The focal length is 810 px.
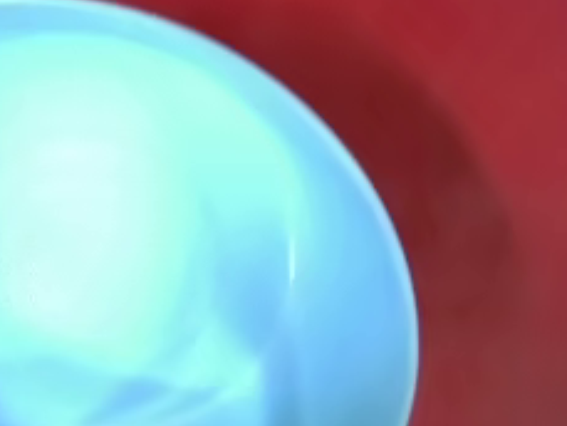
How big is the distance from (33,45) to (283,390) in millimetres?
84

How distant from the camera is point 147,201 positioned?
164mm

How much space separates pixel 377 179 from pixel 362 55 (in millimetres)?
26

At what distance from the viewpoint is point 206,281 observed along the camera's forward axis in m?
0.17

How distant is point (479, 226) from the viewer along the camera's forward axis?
6.89 inches

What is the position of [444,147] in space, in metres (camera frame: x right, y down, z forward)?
(0.032, -0.013, 0.168)

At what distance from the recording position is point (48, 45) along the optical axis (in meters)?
0.15

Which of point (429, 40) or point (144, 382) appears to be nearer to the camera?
point (429, 40)

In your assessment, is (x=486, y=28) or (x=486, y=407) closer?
(x=486, y=28)

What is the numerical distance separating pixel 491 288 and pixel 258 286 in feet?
0.17

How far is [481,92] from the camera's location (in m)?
0.17

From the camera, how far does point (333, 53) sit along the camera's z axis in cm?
16.0

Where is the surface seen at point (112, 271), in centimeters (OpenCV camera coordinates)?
(-3.7, 1.3, 17.0)

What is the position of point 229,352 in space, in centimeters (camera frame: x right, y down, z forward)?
(-1.2, 3.1, 17.6)

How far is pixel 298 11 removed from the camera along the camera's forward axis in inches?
6.14

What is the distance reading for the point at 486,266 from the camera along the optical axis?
17.9 cm

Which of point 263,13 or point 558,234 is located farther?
point 558,234

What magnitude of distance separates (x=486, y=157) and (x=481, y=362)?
0.161 ft

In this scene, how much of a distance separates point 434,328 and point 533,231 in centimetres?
3.0

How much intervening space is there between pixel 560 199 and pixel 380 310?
6.1 cm

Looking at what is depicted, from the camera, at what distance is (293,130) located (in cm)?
12.1
